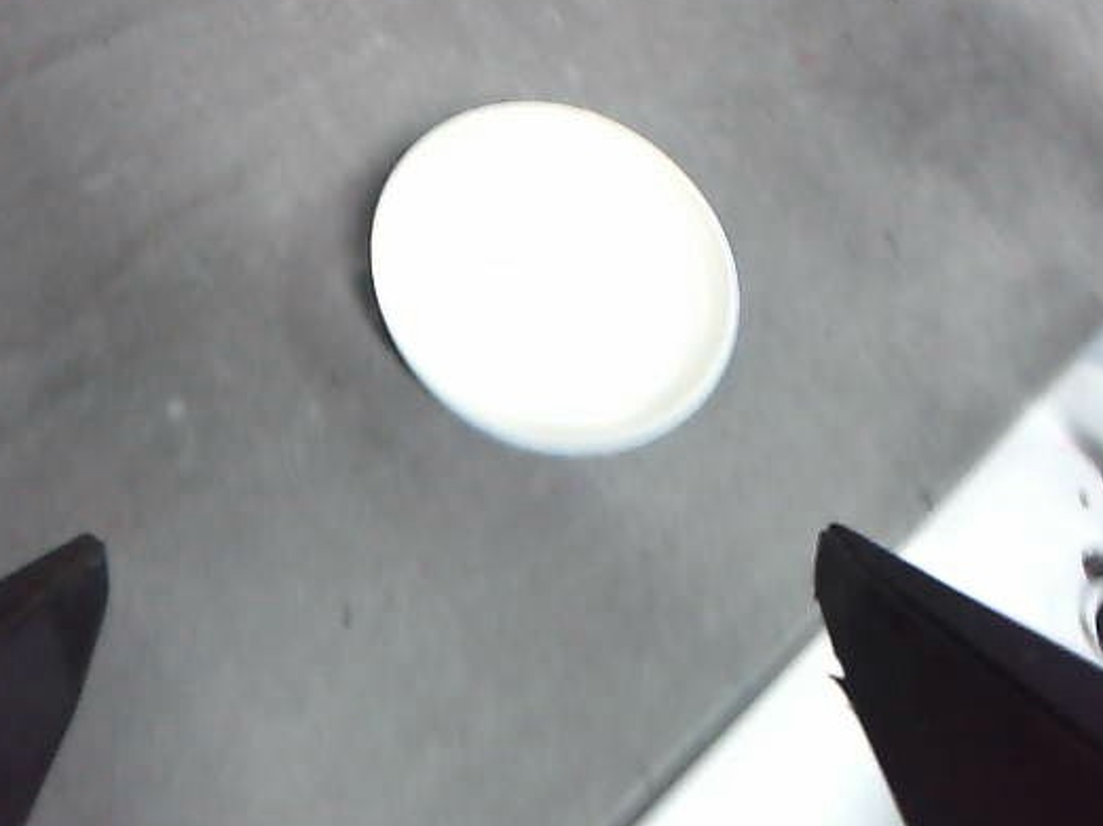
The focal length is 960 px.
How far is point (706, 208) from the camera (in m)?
0.54
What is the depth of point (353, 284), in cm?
52.2
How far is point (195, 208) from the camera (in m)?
0.52
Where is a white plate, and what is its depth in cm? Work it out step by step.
Position in the image: (556, 271)
Edge pixels: (417, 142), (689, 413)
Apparent size = √((689 − 417)² + (413 − 142)²) = 384 px
Real size ≈ 20.2 cm
Distance = focal length × real size ÷ apparent size = 960 × 20.2 ÷ 384 = 50.5 cm
